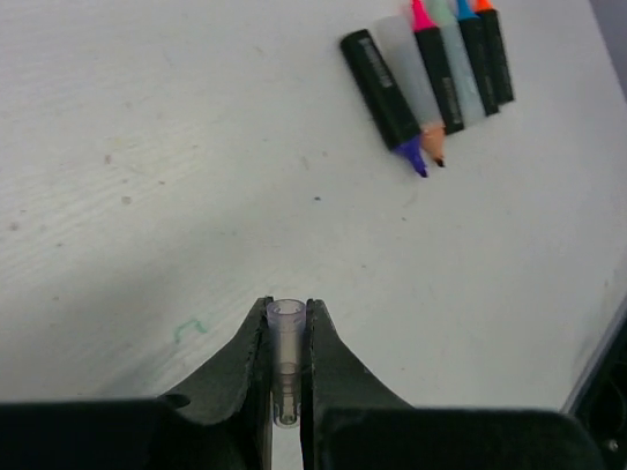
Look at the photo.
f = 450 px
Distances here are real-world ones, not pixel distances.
Measure the straight-line distance from the spot at pixel column 311, row 5 to the spot at pixel column 419, row 176. 12.6cm.
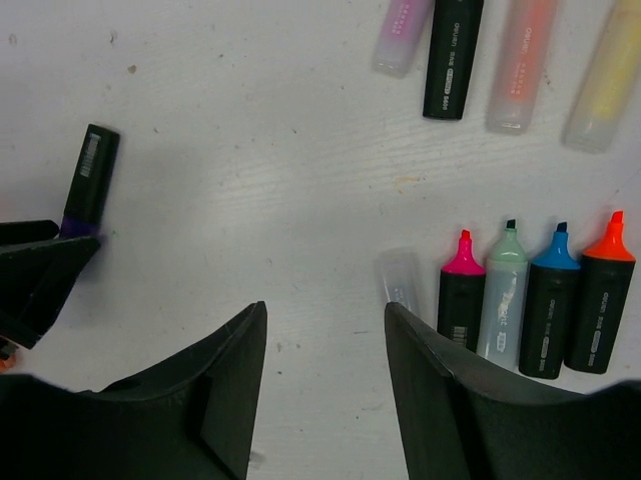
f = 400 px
Measure the straight-line distance from the spot at pixel column 390, row 417 to the spot at pixel column 607, row 320. 15.5cm.
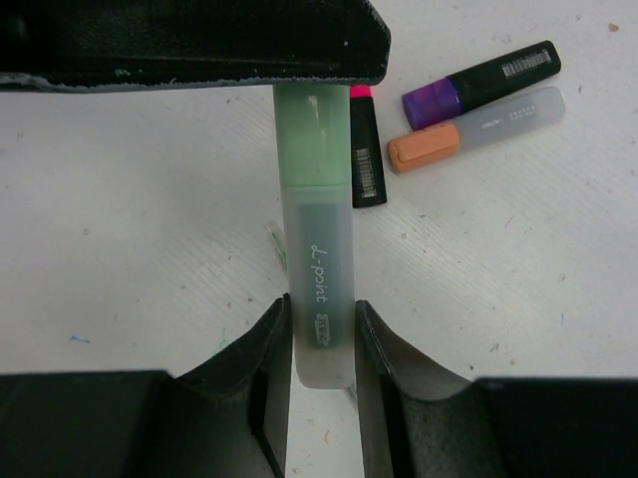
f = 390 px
Measure the straight-line distance from the spot at pixel column 178, row 40 to the spot at pixel column 398, row 221. 21.1cm.
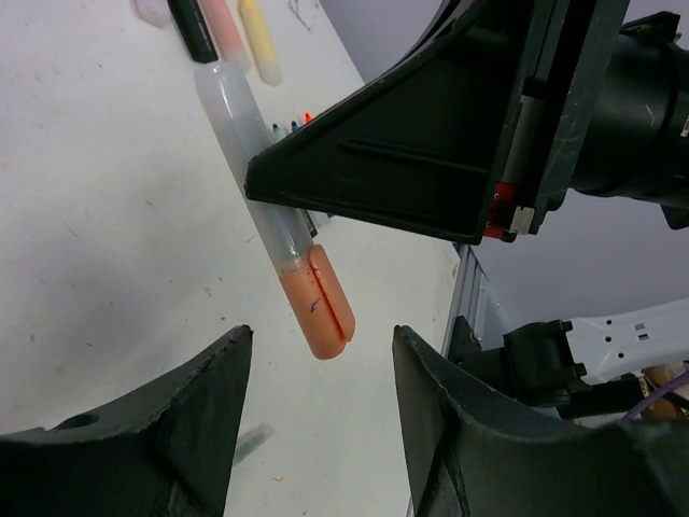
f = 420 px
Measure the straight-line distance from the spot at pixel column 381, row 257 to the spot at pixel column 424, row 18. 36.7cm.
